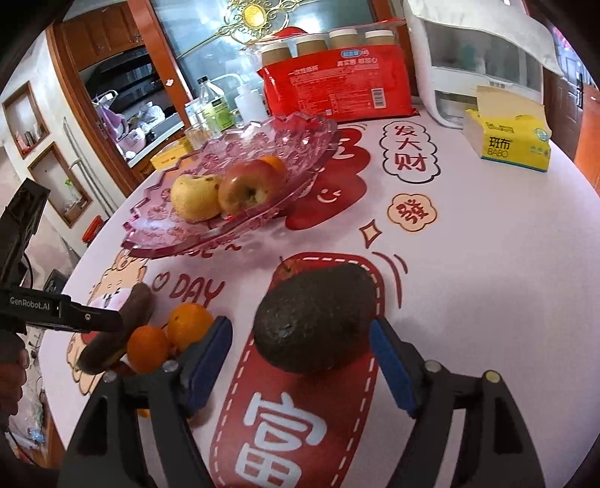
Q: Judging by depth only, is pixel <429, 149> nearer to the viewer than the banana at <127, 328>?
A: No
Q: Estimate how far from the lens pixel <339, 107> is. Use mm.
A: 360mm
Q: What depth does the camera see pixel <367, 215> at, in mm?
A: 214mm
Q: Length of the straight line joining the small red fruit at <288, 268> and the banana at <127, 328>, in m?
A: 0.160m
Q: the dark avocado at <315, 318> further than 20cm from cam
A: No
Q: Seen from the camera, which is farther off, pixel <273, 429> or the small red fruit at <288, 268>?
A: The small red fruit at <288, 268>
